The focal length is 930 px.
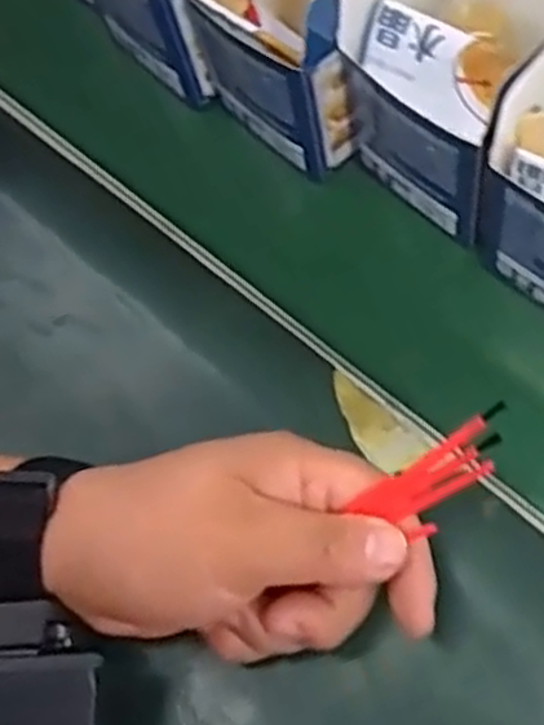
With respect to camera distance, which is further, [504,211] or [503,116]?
[504,211]

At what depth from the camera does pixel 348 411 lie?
427mm

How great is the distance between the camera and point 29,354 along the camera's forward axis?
0.490m

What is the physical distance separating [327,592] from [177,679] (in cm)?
8.9

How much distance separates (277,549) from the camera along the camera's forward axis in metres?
0.334

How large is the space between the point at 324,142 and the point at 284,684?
0.783 ft

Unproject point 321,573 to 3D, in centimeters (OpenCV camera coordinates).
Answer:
(1.8, 7.2, 34.2)

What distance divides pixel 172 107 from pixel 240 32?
0.366 feet

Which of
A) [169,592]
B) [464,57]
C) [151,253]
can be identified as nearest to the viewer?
[169,592]

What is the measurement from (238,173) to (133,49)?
0.096 m

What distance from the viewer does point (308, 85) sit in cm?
40.5

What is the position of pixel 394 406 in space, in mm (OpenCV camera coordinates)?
(56, 19, 431)

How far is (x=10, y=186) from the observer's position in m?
0.493

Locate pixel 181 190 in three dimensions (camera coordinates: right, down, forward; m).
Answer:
(-0.049, -0.093, 0.509)

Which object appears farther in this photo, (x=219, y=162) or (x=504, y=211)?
(x=219, y=162)

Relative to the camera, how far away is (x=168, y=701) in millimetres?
406

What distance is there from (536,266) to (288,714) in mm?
209

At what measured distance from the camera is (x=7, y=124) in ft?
1.629

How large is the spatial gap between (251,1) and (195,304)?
15.3cm

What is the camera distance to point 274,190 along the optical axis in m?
0.478

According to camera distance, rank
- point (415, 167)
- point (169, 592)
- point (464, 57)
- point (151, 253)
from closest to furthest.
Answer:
point (169, 592) < point (464, 57) < point (415, 167) < point (151, 253)

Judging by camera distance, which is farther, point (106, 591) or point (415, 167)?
point (415, 167)

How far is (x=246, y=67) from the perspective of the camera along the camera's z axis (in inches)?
16.67
